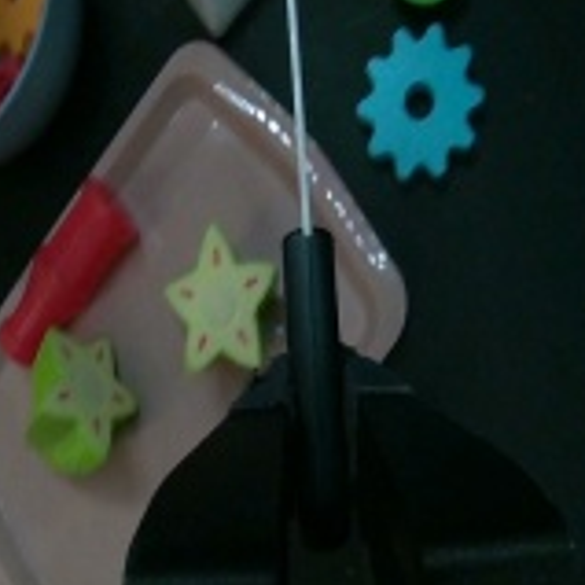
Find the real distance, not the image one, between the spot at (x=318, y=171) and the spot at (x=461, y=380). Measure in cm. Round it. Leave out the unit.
9
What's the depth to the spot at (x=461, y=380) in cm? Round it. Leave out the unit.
23
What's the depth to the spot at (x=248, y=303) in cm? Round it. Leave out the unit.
23
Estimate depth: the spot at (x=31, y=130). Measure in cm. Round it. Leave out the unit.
26
